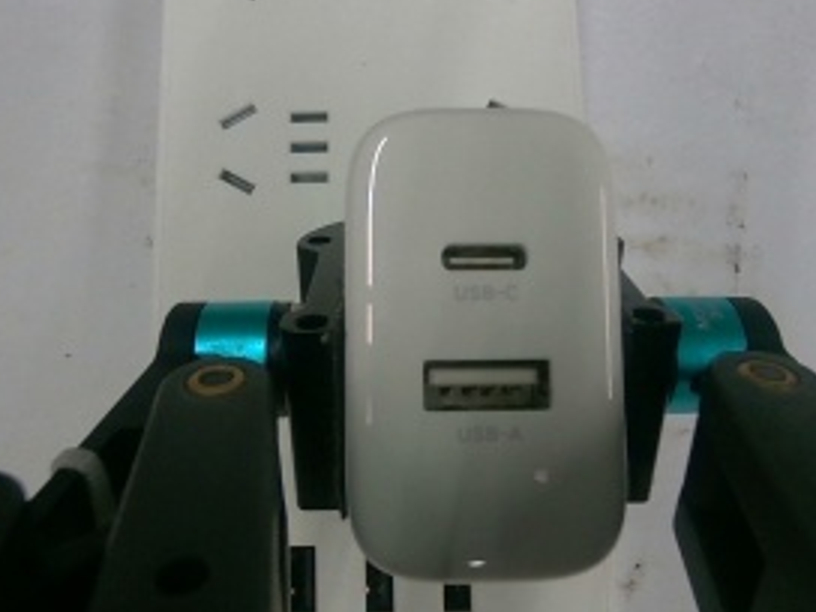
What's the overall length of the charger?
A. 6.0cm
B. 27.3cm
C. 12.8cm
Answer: A
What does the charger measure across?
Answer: 3.4cm.
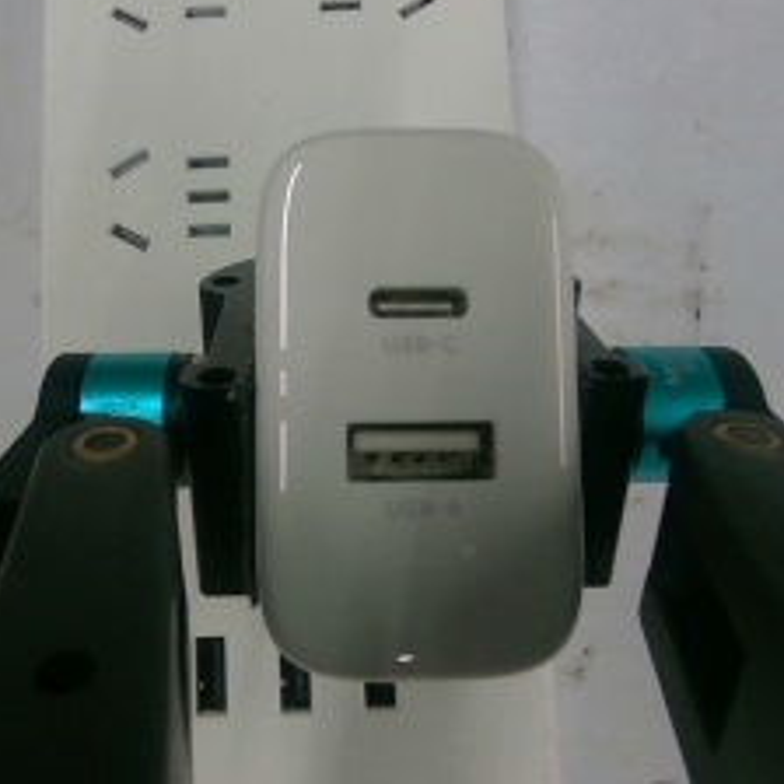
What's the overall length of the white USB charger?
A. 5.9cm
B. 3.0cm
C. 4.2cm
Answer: A
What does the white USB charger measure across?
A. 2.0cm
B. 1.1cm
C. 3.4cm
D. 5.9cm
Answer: C
